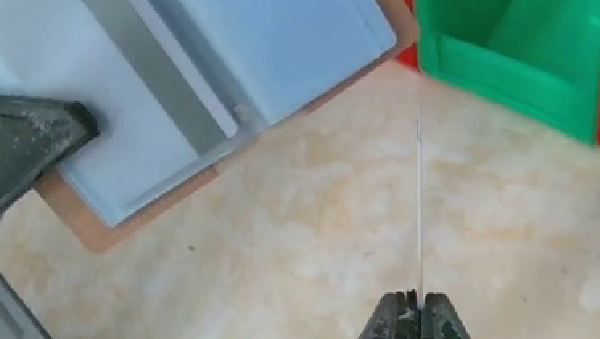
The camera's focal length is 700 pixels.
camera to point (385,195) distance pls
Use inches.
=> That's 17.1 in.
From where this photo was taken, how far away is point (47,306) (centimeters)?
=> Approximately 62.6 cm.
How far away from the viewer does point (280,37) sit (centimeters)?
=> 26.0 cm or so.
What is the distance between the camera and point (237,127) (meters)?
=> Maybe 0.273 m.
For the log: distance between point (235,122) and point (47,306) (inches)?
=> approx 16.5 in
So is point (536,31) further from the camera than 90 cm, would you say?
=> no
